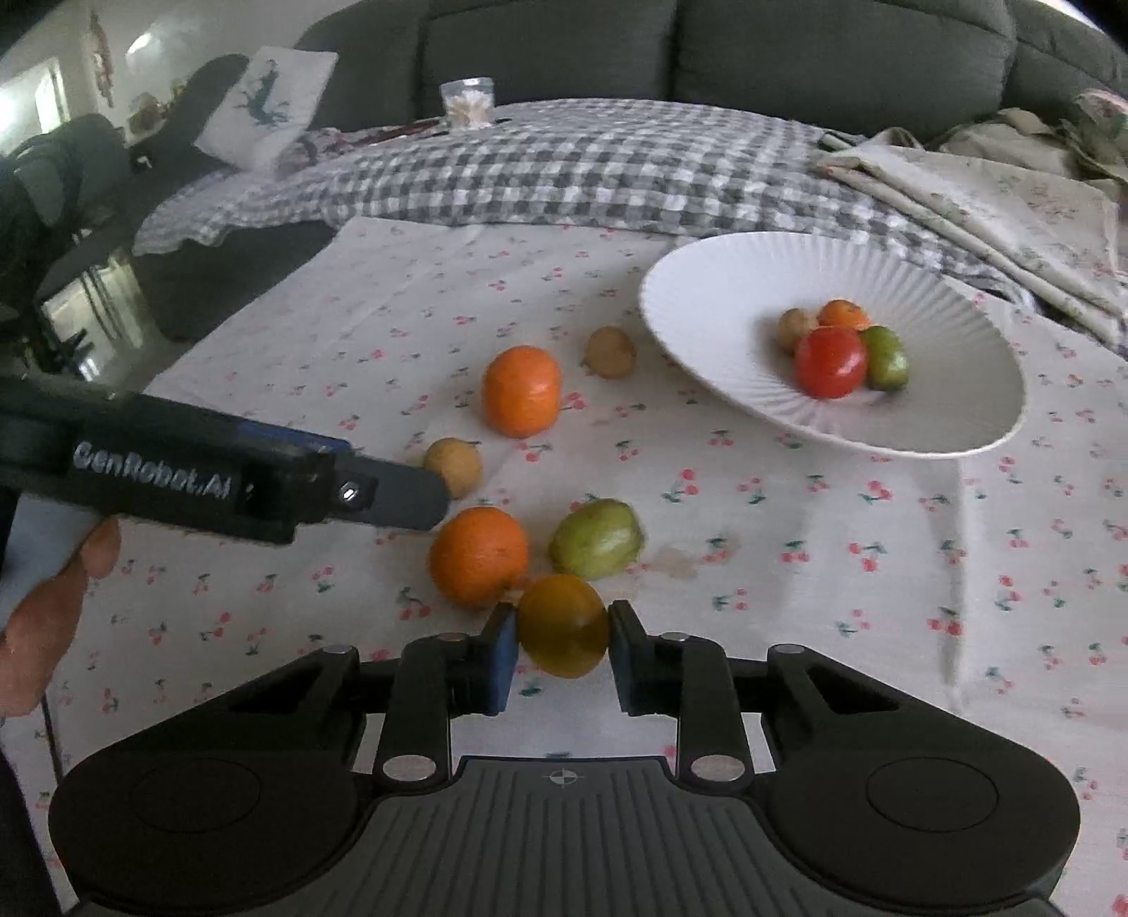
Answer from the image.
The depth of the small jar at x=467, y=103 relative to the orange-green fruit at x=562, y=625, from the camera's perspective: farther.
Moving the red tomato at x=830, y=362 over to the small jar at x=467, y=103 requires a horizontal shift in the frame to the left.
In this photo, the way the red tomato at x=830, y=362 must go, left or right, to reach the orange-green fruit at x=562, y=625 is left.
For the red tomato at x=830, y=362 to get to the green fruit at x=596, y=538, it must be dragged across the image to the left.
